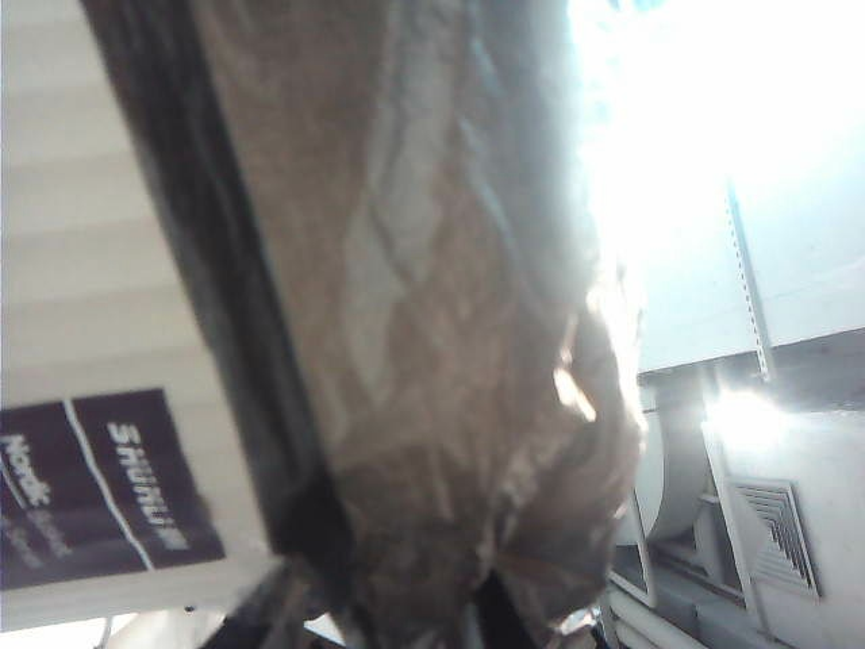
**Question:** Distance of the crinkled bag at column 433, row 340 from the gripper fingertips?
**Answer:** 0.038 metres

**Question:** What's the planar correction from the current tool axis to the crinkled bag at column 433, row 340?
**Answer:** right by 0.008 metres, up by 0.035 metres

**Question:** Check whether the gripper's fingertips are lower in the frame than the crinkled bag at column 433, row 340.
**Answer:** yes

